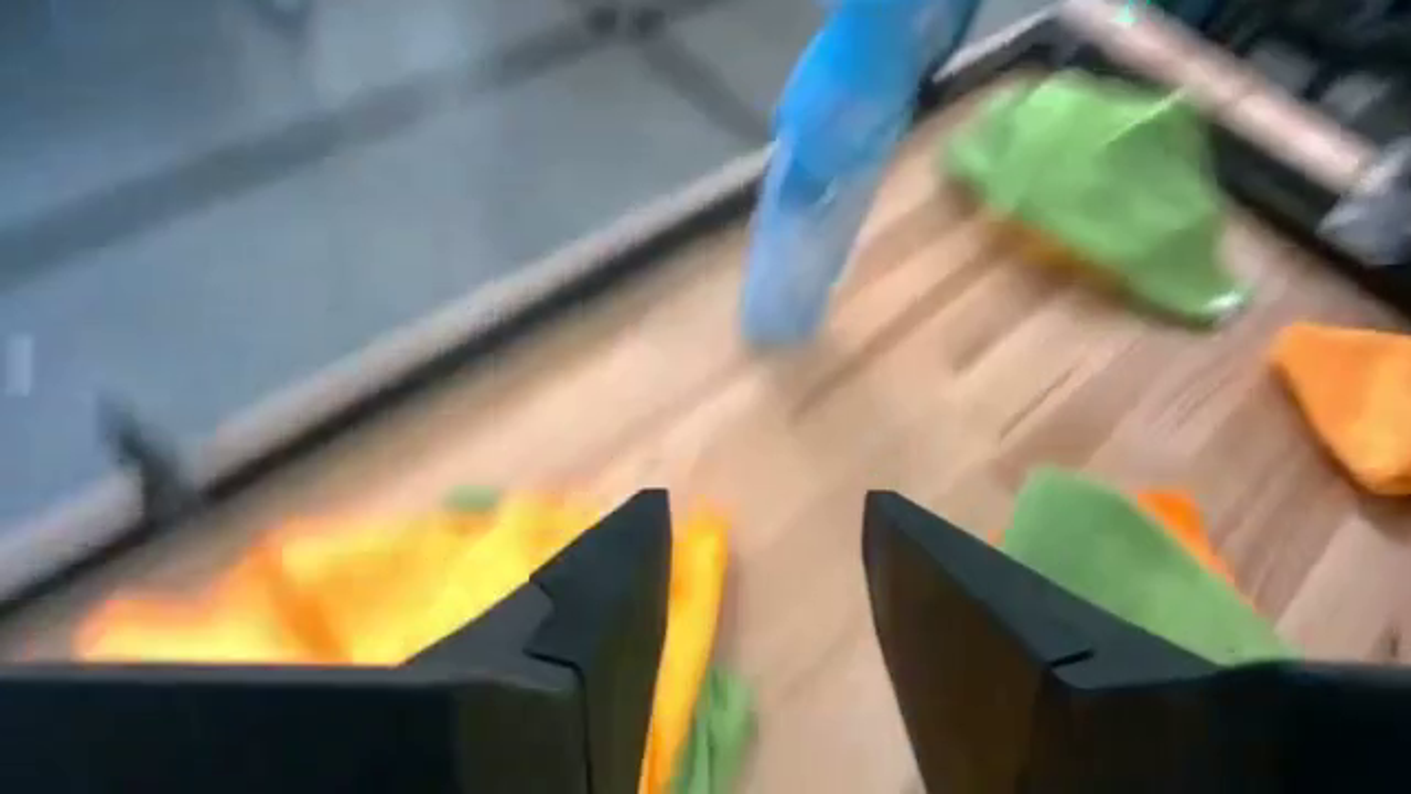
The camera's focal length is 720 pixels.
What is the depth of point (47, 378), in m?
1.306
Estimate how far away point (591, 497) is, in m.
0.397
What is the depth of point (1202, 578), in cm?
35.5
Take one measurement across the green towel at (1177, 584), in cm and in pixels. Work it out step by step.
Actual size ~ 15.3 cm
Endpoints: (1017, 504), (1275, 633)
Size in pixels = sqrt((1275 - 1017)**2 + (633 - 504)**2) = 288 px
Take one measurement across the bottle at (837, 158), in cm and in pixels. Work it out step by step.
Actual size ~ 5.7 cm
Endpoints: (775, 128), (880, 179)
Size in pixels = sqrt((880 - 775)**2 + (179 - 128)**2) = 117 px
